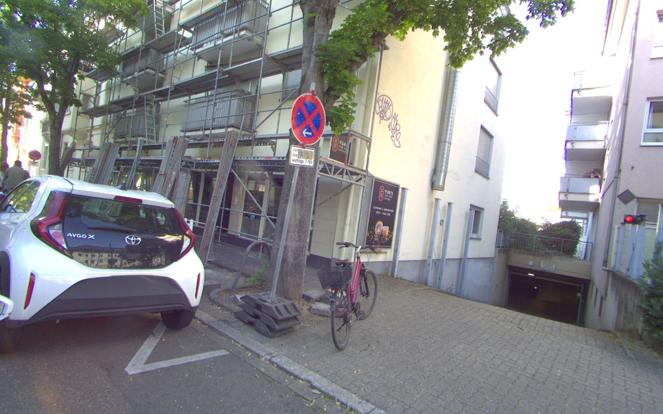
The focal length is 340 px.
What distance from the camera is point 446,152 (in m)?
10.4

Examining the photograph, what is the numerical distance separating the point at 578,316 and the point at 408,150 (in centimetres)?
2158

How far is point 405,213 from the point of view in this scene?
9.11m

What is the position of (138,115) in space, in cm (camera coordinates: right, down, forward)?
(-829, -413, 1451)

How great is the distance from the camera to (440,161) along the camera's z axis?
10418 mm

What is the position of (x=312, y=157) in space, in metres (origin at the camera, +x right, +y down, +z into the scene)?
(-0.26, -0.71, 4.31)

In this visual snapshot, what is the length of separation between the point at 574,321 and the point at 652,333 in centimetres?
1993

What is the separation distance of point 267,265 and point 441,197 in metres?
6.34

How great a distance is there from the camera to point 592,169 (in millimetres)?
20135

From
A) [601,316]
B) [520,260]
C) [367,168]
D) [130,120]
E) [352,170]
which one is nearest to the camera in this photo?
[352,170]

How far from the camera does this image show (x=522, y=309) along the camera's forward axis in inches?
889

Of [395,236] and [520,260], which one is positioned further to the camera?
[520,260]

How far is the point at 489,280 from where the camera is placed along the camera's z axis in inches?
662

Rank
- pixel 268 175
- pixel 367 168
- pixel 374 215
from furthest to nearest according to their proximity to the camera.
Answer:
pixel 268 175
pixel 374 215
pixel 367 168

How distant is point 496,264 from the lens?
1702cm

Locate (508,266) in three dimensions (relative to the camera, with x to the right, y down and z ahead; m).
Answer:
(10.49, 2.87, 20.39)

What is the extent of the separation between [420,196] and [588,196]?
13.3m

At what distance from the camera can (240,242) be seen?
413 inches

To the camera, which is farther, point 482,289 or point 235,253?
point 482,289

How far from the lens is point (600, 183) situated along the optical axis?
18459 millimetres

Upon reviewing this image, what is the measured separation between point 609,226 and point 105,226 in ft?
51.4

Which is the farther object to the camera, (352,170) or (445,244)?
(445,244)

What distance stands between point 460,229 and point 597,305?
24.4 feet
